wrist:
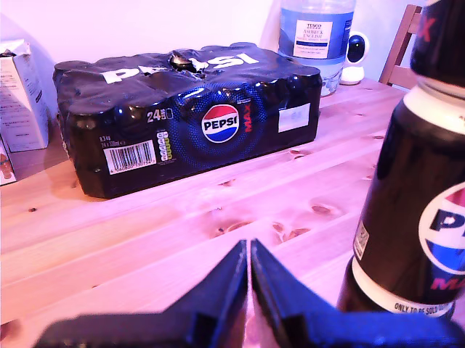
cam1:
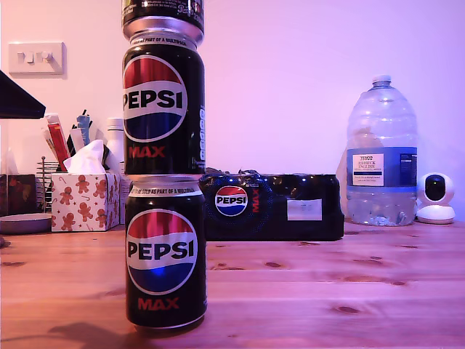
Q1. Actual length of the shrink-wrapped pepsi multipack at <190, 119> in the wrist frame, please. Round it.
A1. Around 38 cm long.

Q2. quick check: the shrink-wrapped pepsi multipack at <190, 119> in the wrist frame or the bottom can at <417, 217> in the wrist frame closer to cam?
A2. The bottom can is nearer the lens.

